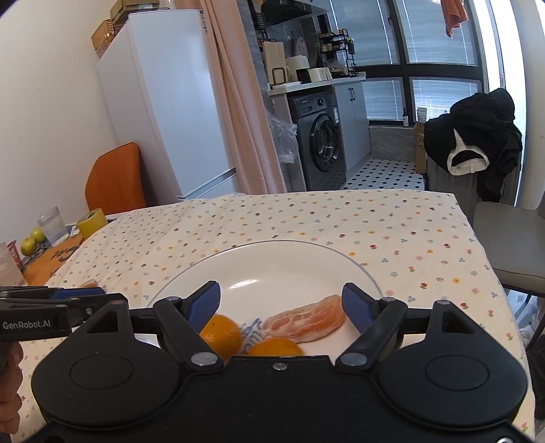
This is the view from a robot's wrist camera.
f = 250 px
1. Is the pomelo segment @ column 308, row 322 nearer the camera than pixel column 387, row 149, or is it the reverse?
pomelo segment @ column 308, row 322
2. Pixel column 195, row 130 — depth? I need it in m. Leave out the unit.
1.01
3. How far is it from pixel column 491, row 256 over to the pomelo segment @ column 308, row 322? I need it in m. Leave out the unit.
0.71
